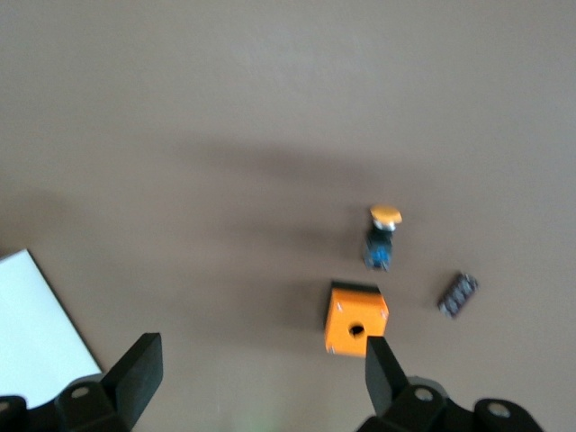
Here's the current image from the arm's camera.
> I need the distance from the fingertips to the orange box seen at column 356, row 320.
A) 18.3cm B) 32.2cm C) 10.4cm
B)
